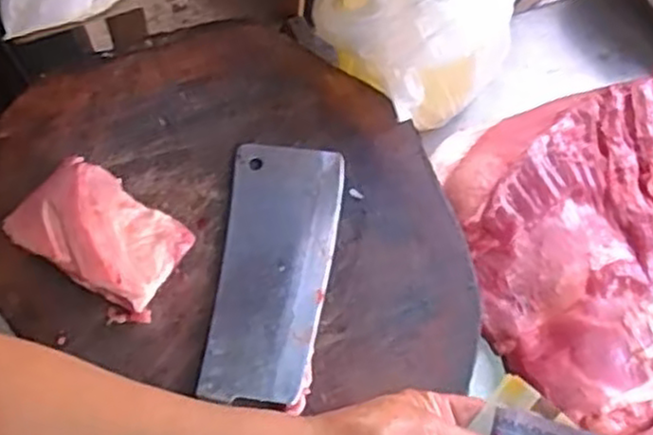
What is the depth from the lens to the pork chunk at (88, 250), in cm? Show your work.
Edge pixels: (11, 212), (150, 322)
Real size across the line of sight ≈ 14.0 cm
Size in pixels = √((150 - 11)² + (322 - 212)²) = 177 px
Focal length ≈ 710 px
Distance = focal length · real size / size in pixels = 710 · 14.0 / 177 = 56.2 cm
